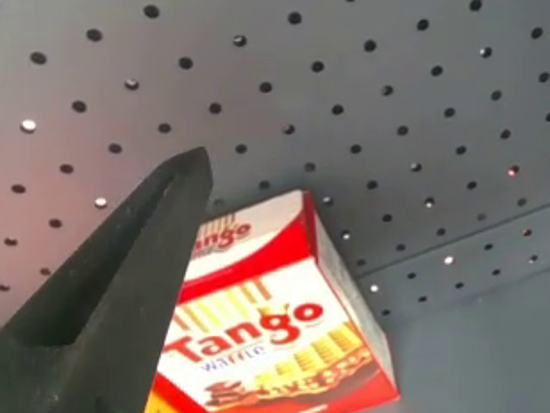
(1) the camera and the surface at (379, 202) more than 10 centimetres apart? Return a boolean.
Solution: True
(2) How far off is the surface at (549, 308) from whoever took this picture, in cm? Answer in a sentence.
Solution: The camera sees the surface at (549, 308) at a depth of 33.5 centimetres.
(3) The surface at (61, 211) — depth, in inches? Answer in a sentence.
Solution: The surface at (61, 211) sits 12.1 inches from the camera.
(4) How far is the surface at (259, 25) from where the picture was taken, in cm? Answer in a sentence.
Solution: The surface at (259, 25) lies at roughly 24.9 centimetres from the camera.
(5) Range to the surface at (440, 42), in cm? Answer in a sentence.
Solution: Along the camera's viewing axis, the surface at (440, 42) is 25.6 centimetres out.
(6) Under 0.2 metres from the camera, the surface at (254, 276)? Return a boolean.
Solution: False
